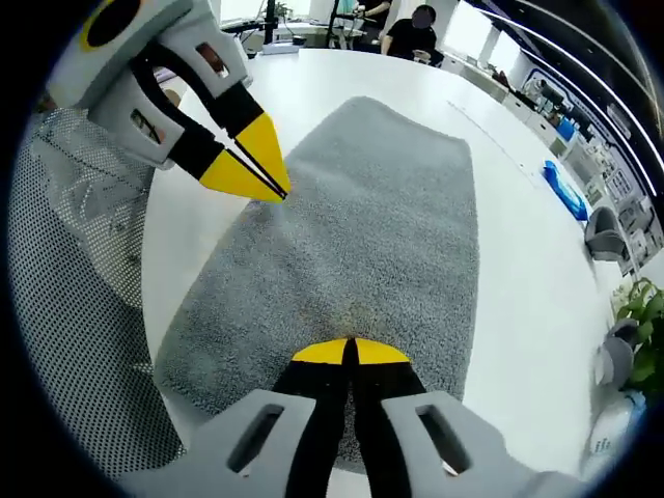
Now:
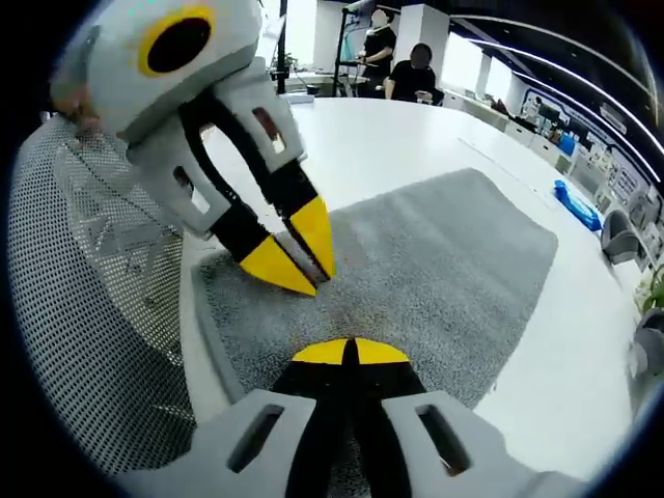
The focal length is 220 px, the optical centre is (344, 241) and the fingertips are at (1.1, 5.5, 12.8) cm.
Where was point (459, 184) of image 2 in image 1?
[438, 147]
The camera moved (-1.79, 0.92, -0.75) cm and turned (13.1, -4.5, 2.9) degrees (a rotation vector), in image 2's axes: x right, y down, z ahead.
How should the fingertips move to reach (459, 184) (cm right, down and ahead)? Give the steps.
Same point in image 1: (438, 147)
Lens distortion: too large to triangulate
Depth by eye ≈ 26.5 cm
Right of the camera ≈ 15.7 cm
Down from the camera ≈ -7.9 cm
Offset = (right, down, depth) − fingertips = (15.7, -7.9, 26.5) − (1.1, 5.5, 12.8) = (14.6, -13.4, 13.7) cm
If I closed now, would that point be between the fingertips? no
